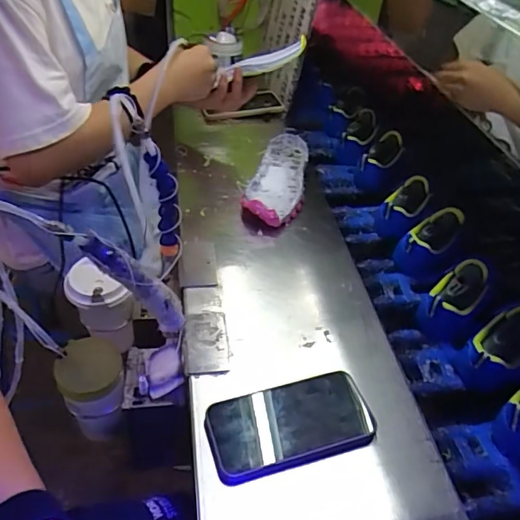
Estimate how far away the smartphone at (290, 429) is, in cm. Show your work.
Opposite edges: (210, 448), (364, 402)
True size across the line of sight ≈ 16.0 cm
Size in pixels = √((364 − 210)² + (448 − 402)²) = 161 px
Focal length ≈ 490 px
Distance from the camera = focal length × true size / size in pixels = 490 × 16.0 / 161 = 48.7 cm
